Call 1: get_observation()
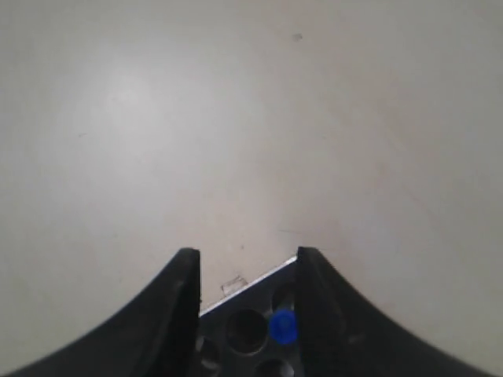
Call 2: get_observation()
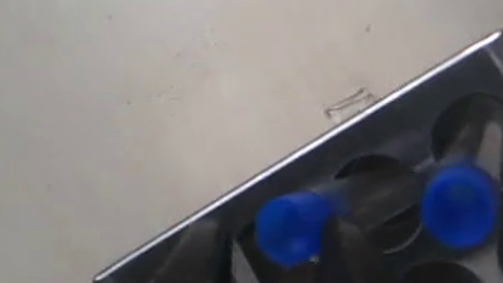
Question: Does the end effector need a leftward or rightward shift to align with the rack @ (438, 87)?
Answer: Right

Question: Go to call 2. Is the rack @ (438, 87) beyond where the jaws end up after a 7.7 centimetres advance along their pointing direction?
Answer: No

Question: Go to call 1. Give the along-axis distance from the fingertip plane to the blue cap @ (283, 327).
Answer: 2.2 centimetres

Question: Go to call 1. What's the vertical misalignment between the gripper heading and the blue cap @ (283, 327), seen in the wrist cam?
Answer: 3.9 centimetres down

